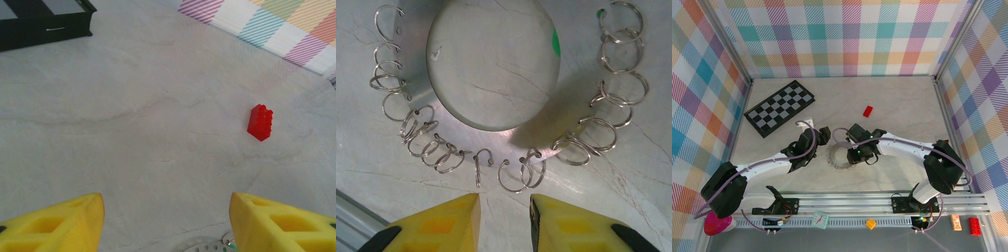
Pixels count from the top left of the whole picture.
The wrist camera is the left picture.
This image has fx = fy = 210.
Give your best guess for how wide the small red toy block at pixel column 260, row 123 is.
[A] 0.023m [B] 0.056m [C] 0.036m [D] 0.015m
C

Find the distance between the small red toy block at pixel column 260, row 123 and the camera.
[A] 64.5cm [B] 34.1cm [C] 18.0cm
B

